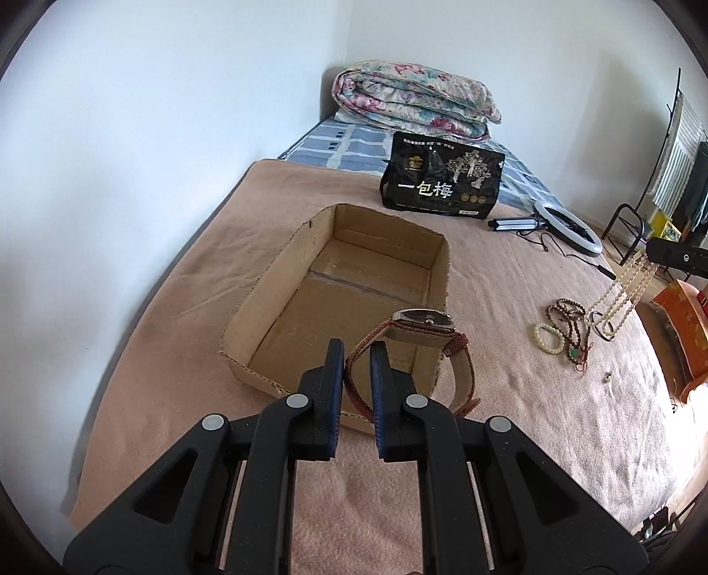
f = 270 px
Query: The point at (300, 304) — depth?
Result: 0.312m
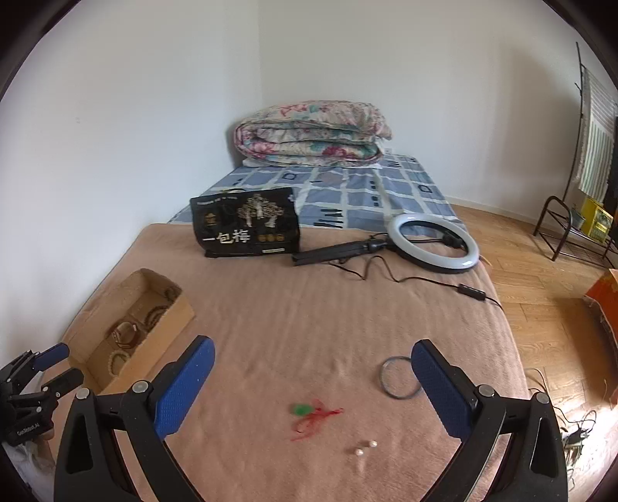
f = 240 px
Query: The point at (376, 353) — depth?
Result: 0.337m
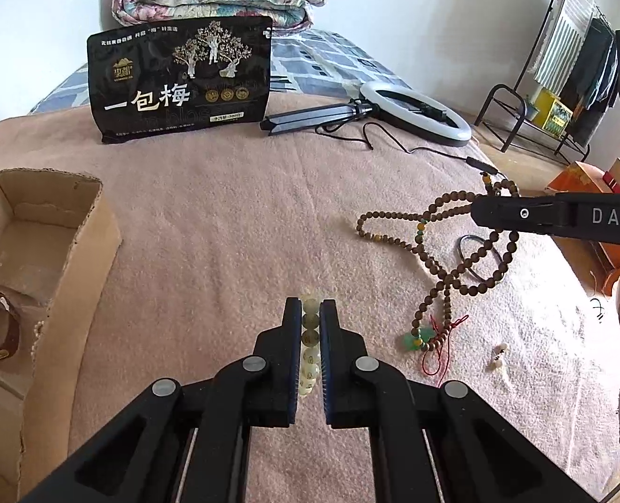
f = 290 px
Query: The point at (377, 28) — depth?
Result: 1.236m
